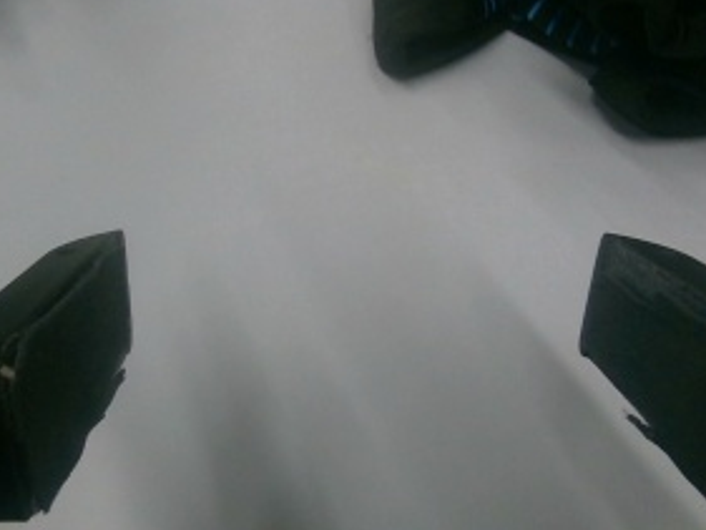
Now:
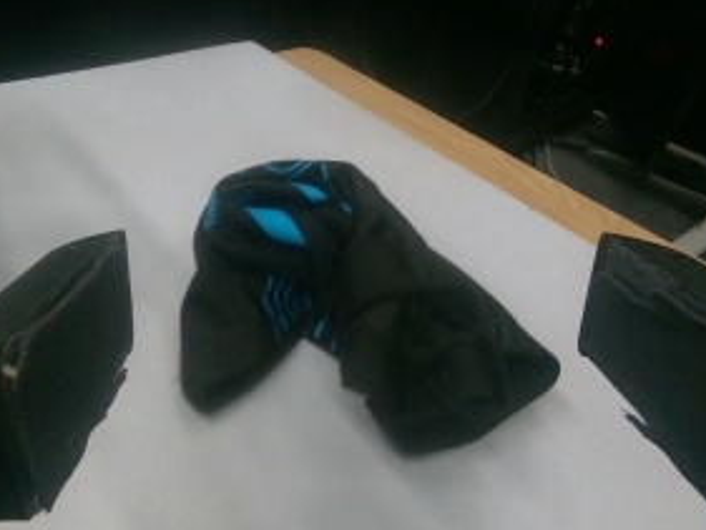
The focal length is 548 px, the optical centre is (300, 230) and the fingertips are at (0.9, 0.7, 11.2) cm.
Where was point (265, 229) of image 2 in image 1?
out of view
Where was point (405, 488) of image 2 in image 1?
[634, 167]
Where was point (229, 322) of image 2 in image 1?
out of view
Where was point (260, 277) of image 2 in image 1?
out of view
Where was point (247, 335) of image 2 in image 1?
out of view
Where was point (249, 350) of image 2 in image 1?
[456, 11]
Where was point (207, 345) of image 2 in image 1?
[403, 7]
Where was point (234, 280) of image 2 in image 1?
out of view
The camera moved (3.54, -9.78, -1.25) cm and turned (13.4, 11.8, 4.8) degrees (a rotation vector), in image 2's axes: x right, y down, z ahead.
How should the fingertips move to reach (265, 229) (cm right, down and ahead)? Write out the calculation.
In image 1: out of view, so can't triangulate
Depth by eye ≈ 26.4 cm
Right of the camera = (x − centre x) × depth / focal length = (265 − 300) × 26.4 / 548 = -1.7 cm
Down from the camera = (y − centre y) × depth / focal length = (229 − 230) × 26.4 / 548 = 0.0 cm
From the fingertips = (right, down, depth) − fingertips = (-1.7, 0.0, 26.4) − (0.9, 0.7, 11.2) = (-2.6, -0.7, 15.2) cm
Between the fingers? no
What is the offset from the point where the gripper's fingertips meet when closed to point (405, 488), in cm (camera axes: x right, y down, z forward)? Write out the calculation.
In image 1: (634, 167)
Lens distortion: small
Corrected for the turn = (634, 167) rotated by (-13.4, -11.8, -4.8) degrees = (493, 275)
Disparity in y = 275 − 488 = -213 px
Pixels from centre = 275 − 230 = 45 px
Depth = (focal length × move down − pixels from centre × move ahead) / disparity = (548 × (-9.78) − 45 × (-1.25)) / (-213) = (-5359.44 − (-56.25)) / (-213) = -5303.19 / (-213) = 24.9 cm
Right of the camera = (x − centre x) × depth / focal length = (405 − 300) × 24.9 / 548 = 4.8 cm
Down from the camera = (y − centre y) × depth / focal length = (488 − 230) × 24.9 / 548 = 11.7 cm
From the fingertips = (right, down, depth) − fingertips = (4.8, 11.7, 24.9) − (0.9, 0.7, 11.2) = (3.9, 11.0, 13.7) cm
Between the fingers? no
